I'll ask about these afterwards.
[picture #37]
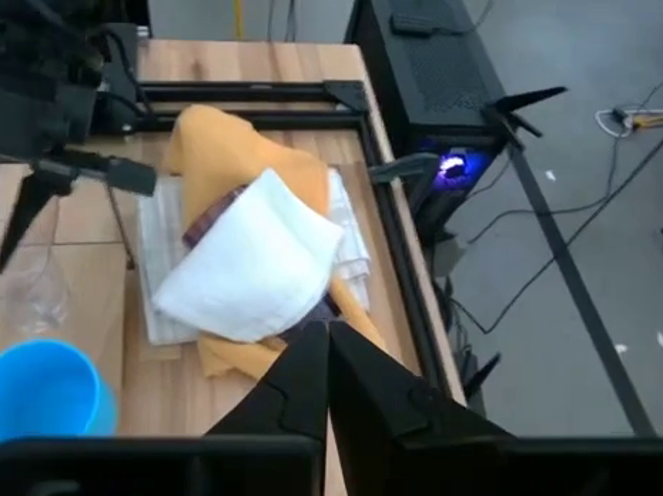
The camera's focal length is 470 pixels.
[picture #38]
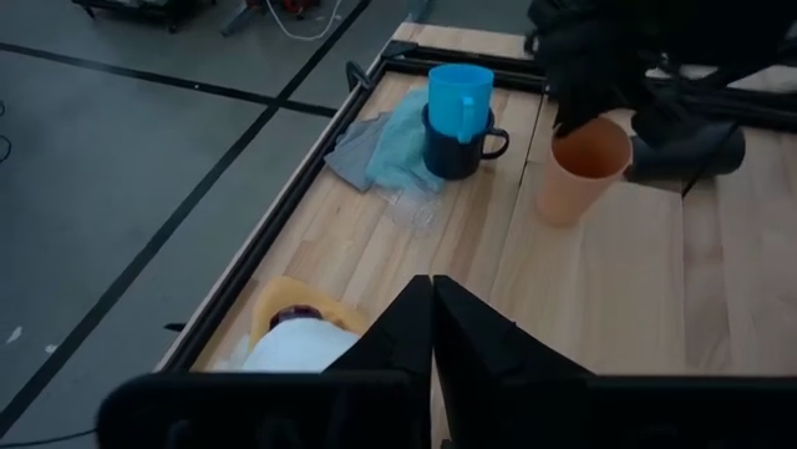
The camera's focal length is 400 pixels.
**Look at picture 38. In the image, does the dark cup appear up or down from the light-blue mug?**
down

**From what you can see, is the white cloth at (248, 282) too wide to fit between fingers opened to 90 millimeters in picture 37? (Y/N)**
Y

